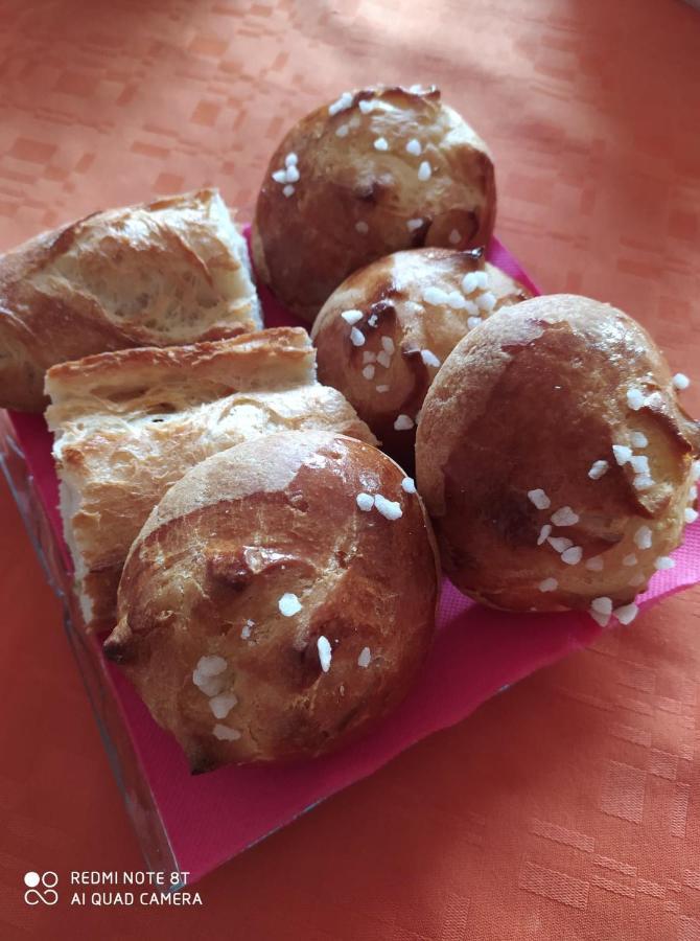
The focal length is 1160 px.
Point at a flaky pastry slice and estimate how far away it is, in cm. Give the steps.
Location: (168, 434)
Endpoints: (62, 506), (309, 340)
Size in pixels = √((309 − 62)² + (506 − 340)²) = 298 px
Physical size ≈ 9.2 cm
Depth = focal length × physical size / size in pixels = 1160 × 9.2 / 298 = 35.8 cm
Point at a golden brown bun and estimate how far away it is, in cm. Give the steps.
Location: (242, 589)
Endpoints: (177, 736), (383, 457)
Size in pixels = √((383 − 177)² + (736 − 457)²) = 347 px
Physical size ≈ 9.0 cm
Depth = focal length × physical size / size in pixels = 1160 × 9.0 / 347 = 30.1 cm
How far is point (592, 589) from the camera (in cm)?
32.0
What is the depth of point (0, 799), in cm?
34.7
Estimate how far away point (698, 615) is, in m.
0.375
